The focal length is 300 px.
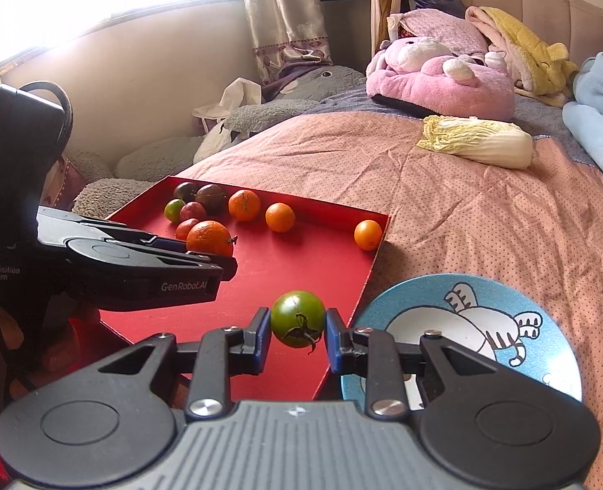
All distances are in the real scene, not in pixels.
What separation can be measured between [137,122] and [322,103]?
837 mm

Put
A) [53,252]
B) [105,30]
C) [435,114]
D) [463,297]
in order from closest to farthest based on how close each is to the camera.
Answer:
[53,252]
[463,297]
[435,114]
[105,30]

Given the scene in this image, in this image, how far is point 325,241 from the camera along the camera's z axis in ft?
1.125

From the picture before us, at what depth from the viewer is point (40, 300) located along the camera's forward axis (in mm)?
101

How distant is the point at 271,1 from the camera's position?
1256 millimetres

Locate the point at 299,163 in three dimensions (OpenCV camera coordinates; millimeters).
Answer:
(-3, -133, 493)

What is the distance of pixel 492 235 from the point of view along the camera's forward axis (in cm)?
31.5

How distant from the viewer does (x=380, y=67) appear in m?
0.729

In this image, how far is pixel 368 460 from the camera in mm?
42

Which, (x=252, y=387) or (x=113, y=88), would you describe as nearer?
(x=252, y=387)

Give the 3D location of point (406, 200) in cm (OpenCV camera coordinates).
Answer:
(13.9, -5.9, 39.2)

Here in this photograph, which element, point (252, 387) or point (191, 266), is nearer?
point (191, 266)

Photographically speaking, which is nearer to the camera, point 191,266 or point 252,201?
point 191,266

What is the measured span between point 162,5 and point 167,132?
2.096 feet

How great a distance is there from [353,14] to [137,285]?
207.6 centimetres

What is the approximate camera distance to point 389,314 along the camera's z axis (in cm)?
25.1

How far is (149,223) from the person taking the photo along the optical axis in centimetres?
39.7

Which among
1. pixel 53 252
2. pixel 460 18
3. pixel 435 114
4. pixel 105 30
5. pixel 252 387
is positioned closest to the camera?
pixel 53 252

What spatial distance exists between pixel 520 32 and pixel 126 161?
1618 mm

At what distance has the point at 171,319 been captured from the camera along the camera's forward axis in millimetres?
274

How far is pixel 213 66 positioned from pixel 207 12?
0.305m

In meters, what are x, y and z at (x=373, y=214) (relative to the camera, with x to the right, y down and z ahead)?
(0.078, -0.033, 0.332)

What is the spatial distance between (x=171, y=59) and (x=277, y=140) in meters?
1.031
